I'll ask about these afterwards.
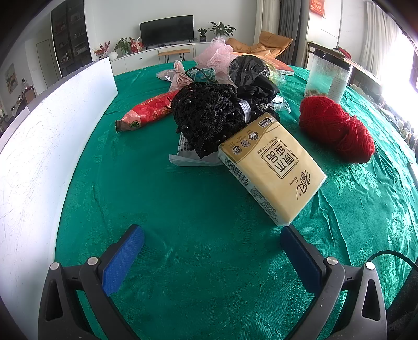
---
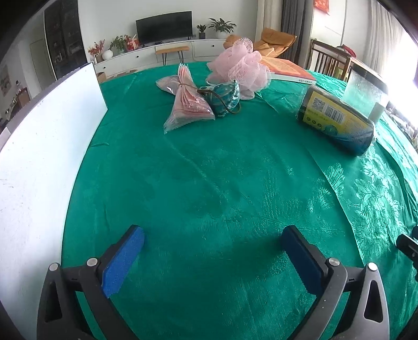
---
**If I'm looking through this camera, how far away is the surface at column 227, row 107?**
186 millimeters

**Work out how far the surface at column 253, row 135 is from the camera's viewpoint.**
177 millimeters

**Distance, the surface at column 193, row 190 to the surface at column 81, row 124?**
176 millimeters

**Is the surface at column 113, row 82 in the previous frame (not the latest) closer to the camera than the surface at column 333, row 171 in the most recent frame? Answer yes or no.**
no

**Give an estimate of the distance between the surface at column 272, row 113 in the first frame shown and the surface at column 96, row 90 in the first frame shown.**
280 millimeters

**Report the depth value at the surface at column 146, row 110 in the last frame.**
221 millimeters

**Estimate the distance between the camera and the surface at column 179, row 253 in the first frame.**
102 millimeters

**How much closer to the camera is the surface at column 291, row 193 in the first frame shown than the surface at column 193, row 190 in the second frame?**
51 millimeters

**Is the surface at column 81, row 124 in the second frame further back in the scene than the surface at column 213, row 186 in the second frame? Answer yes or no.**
yes

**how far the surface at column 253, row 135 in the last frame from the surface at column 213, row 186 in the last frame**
83 millimeters

